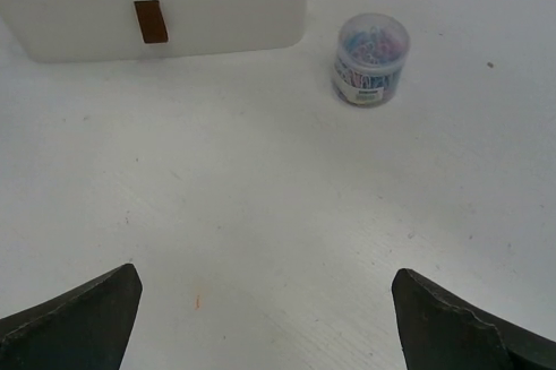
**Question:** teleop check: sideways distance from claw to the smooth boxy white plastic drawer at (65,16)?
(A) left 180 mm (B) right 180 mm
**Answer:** (A)

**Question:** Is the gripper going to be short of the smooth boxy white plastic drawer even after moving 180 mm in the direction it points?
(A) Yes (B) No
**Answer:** (A)

